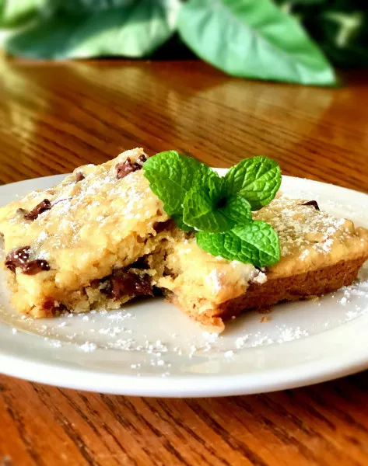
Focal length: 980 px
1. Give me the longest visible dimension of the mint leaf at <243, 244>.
around 2.5 centimetres
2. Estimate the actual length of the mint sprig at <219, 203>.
around 4.9 centimetres
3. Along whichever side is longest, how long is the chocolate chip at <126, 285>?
around 1.6 centimetres
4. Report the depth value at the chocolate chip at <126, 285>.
around 31.2 centimetres
